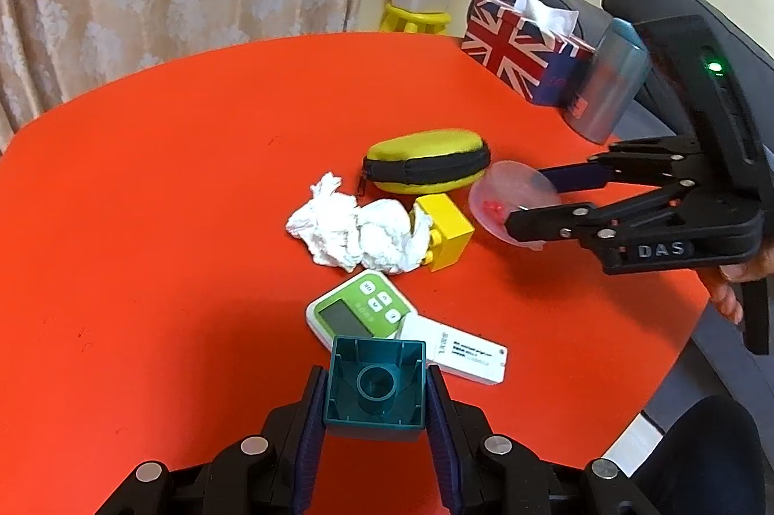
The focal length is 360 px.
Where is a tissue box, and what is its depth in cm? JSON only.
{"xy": [544, 66], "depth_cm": 32.2}
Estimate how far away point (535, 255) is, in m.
0.23
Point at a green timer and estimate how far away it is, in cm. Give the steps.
Position in the image: (366, 307)
Edge pixels: (319, 339), (398, 291)
Size in the image = √((398 − 319)² + (339 − 291)²) = 92 px
Actual size ≈ 4.8 cm
Depth = focal length × actual size / size in the image = 360 × 4.8 / 92 = 18.8 cm
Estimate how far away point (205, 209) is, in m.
0.20
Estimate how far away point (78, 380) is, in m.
0.14
